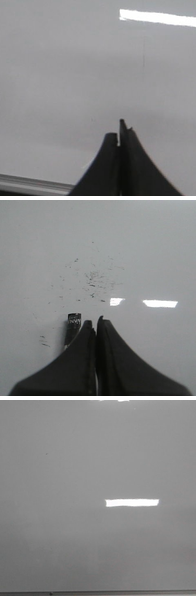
Query: Quick one: depth of the whiteboard located at (x=49, y=71)? [millimetres] Leave out the unit.
Result: 328
Query: What distance separates the spot at pixel (x=92, y=38) from the camera? [millimetres] Leave out the unit.
Result: 313
Query: Straight-line distance, the whiteboard located at (x=49, y=71) to the spot at pixel (x=82, y=86)? [millimetres] Leave out the unit.
Result: 41
Query: The spot at pixel (x=82, y=86) is how far from the camera? [millimetres] Leave out the unit.
Result: 327
Query: So is the spot at pixel (x=14, y=175) further from the camera than 900mm, would you say? Return a boolean.
Result: false
Query: Checking: how far is the spot at pixel (x=155, y=176) from my camera right now? [millimetres] Leave out the unit.
Result: 81
Query: Tell me the distance from the camera to the spot at pixel (x=46, y=178). [millimetres] Leave out the unit.
Result: 360
Query: How far does the camera sit from the spot at pixel (x=5, y=118)? [millimetres] Leave out the unit.
Result: 348
